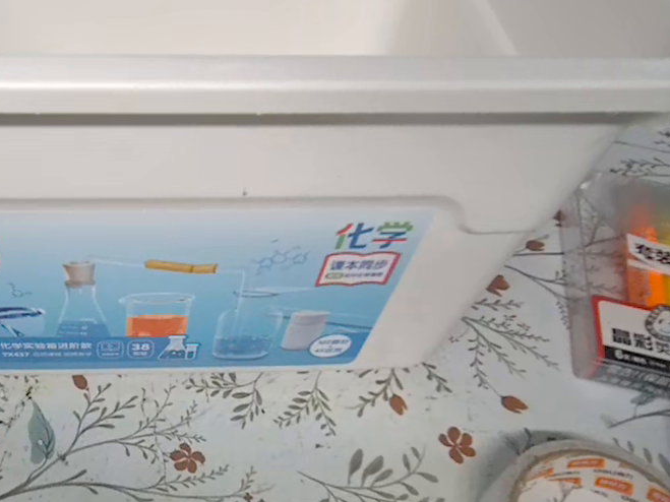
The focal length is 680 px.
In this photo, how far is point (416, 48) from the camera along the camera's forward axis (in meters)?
0.412

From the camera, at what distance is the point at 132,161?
21.0cm

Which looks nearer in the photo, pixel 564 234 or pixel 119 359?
pixel 119 359

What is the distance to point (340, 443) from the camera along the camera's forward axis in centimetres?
32.5

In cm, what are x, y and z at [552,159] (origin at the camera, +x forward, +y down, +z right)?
(25.7, -2.6, 6.5)

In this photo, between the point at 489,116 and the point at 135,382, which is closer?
the point at 489,116

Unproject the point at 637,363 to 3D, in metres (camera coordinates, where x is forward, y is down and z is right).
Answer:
(0.380, 0.054, 0.138)

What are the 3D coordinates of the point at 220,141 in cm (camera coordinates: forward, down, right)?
(21.3, -3.1, -3.6)

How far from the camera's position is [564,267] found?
0.439 meters

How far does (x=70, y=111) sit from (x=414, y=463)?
0.732 ft

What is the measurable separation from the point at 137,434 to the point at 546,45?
226 mm

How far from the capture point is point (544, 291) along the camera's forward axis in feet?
1.391

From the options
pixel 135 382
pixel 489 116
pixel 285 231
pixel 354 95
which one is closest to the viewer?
pixel 354 95

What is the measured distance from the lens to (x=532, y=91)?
217 mm

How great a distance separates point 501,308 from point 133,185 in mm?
246

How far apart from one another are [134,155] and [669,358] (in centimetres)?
29.0

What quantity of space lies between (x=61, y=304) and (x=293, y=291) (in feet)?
0.306

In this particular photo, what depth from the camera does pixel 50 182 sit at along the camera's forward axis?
0.208 metres

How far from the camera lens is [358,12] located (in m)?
0.430

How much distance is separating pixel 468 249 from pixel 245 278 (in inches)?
3.33

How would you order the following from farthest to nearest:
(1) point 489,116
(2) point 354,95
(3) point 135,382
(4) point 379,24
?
(4) point 379,24
(3) point 135,382
(1) point 489,116
(2) point 354,95

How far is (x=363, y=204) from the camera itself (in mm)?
253

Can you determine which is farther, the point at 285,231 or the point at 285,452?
the point at 285,452
